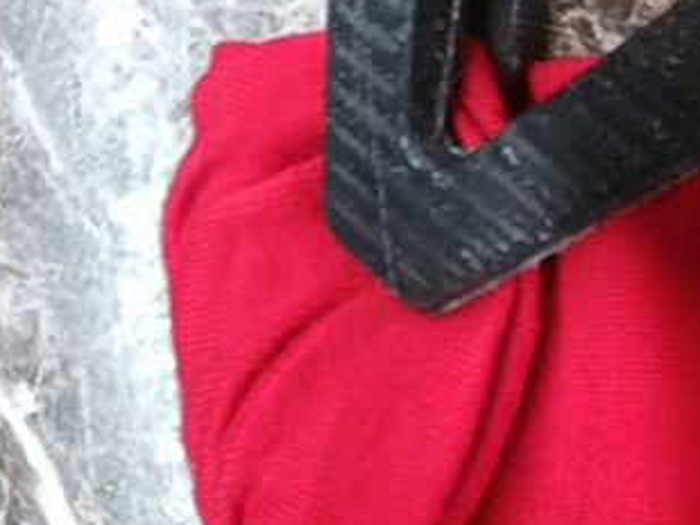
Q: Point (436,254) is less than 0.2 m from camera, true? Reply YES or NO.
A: YES
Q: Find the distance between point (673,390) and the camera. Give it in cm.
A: 8.3 cm
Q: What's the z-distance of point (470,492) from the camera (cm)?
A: 7.9 cm
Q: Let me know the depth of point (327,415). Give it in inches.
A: 3.0 in
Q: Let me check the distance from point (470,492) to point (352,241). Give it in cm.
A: 2.9 cm
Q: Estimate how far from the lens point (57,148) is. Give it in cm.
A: 9.9 cm
